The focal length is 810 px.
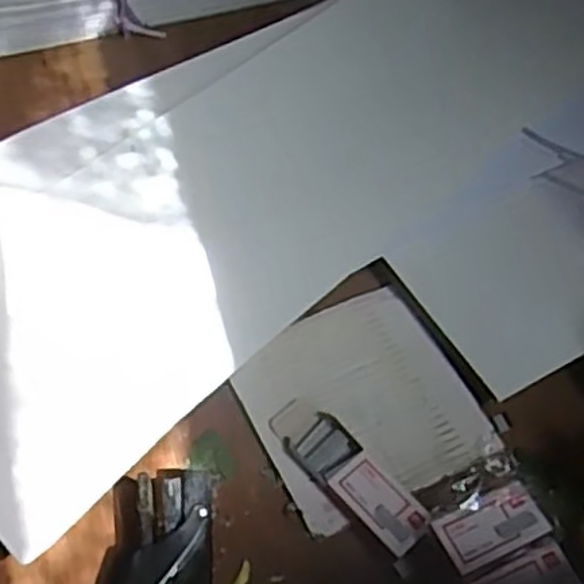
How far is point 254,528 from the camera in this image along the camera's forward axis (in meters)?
0.532

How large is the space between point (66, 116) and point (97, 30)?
0.167 meters

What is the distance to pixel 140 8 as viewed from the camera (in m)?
0.791

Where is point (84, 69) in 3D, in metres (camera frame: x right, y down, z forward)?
(-0.197, -0.209, 0.773)

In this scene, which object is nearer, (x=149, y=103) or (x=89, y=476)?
(x=89, y=476)

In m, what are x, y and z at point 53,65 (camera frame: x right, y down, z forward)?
(-0.223, -0.209, 0.760)

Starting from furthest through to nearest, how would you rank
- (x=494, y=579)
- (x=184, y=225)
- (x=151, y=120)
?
(x=151, y=120) → (x=184, y=225) → (x=494, y=579)

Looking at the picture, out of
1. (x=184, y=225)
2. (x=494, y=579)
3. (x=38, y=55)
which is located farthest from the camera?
(x=38, y=55)

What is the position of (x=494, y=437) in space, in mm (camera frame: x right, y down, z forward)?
(146, 106, 581)

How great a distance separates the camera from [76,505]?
19.79 inches

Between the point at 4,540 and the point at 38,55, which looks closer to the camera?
the point at 4,540

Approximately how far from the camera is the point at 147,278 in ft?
1.913

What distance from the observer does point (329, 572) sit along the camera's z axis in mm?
515

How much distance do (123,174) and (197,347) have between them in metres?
0.170

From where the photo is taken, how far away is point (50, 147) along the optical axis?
66.0cm

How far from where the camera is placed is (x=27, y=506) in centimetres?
51.0

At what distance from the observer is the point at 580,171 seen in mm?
711

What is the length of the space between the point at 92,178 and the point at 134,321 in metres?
0.135

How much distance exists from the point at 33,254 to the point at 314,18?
33.2 cm

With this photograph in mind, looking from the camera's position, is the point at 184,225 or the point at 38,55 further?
the point at 38,55

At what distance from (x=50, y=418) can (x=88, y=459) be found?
1.67 inches

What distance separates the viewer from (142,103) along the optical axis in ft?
2.277

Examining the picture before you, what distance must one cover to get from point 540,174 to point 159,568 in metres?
0.450
